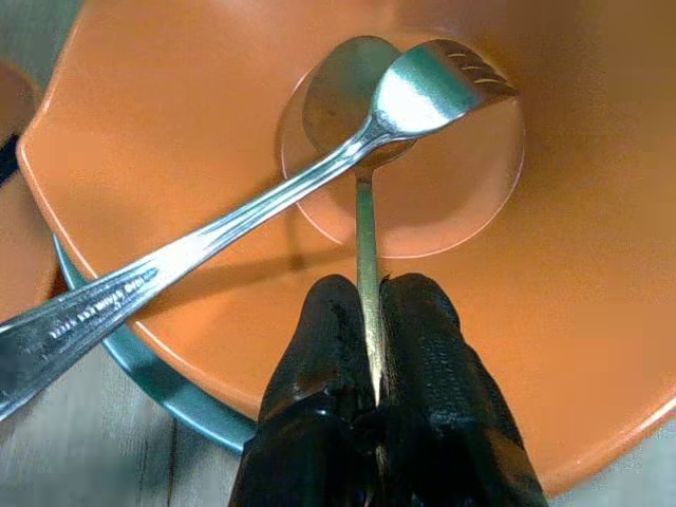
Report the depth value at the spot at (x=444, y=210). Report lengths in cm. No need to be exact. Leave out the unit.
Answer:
15
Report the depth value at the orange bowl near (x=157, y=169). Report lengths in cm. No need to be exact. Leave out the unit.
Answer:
15
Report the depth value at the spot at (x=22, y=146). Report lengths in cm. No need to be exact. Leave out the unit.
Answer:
13
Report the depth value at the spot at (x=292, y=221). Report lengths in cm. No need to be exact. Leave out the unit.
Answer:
15
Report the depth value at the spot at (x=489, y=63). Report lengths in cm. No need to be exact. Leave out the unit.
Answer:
15
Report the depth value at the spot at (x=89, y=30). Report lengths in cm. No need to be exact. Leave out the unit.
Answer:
14
